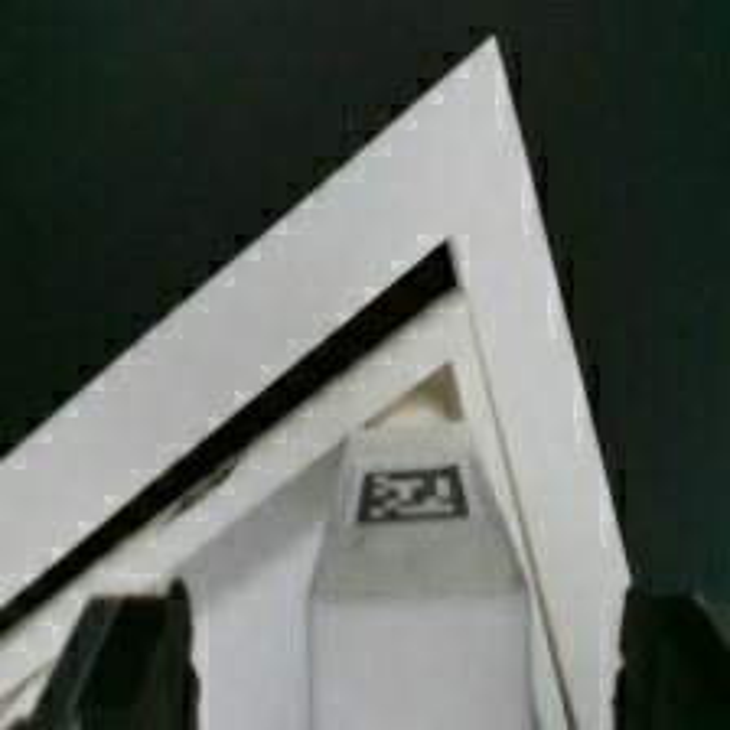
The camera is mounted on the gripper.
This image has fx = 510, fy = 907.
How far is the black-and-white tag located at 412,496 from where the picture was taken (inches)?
Somewhere near 3.9 inches.
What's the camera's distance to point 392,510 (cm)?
9.5 centimeters or so.
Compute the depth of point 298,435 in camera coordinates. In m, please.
About 0.134 meters.
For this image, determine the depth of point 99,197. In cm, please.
It's about 16.1 centimeters away.
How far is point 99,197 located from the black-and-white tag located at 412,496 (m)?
approx 0.119 meters
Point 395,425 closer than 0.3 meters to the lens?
Yes.
